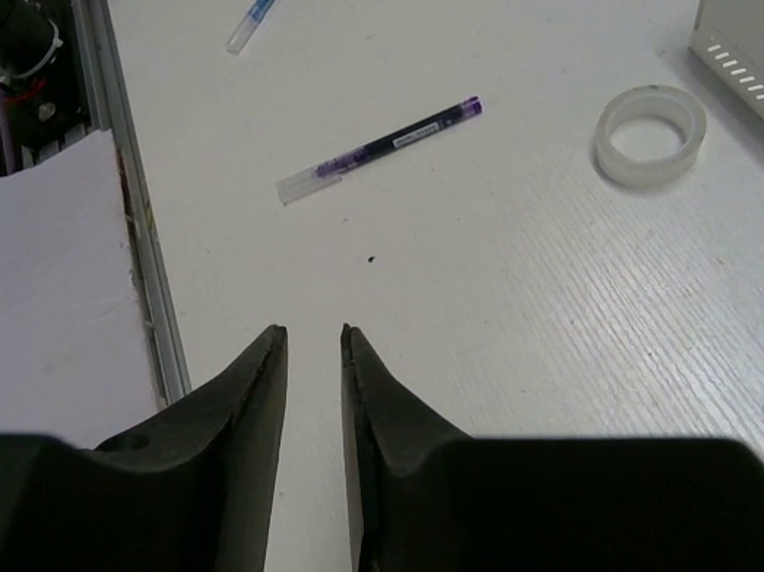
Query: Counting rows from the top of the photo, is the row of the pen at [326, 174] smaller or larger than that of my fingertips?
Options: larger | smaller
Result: smaller
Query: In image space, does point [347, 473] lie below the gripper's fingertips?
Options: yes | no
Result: yes
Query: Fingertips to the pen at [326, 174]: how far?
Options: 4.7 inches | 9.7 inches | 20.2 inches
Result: 9.7 inches
